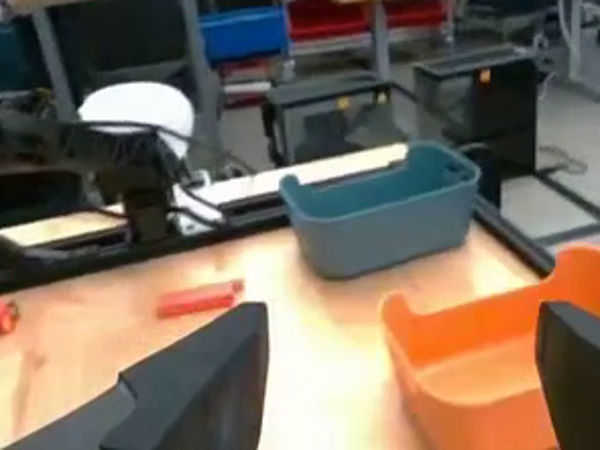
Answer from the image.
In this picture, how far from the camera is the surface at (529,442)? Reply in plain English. The camera is 0.43 m from the surface at (529,442).
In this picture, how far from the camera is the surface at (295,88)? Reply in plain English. The camera is 2.63 m from the surface at (295,88).
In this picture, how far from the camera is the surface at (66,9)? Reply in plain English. The camera is 2.72 m from the surface at (66,9).
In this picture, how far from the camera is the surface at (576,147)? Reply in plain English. The camera is 2.99 m from the surface at (576,147).
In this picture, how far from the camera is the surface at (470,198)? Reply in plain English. The camera is 0.68 m from the surface at (470,198).
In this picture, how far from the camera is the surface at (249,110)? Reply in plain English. The camera is 3.89 m from the surface at (249,110).
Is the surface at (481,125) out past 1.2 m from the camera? Yes.
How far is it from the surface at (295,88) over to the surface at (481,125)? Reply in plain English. It's about 0.77 m.
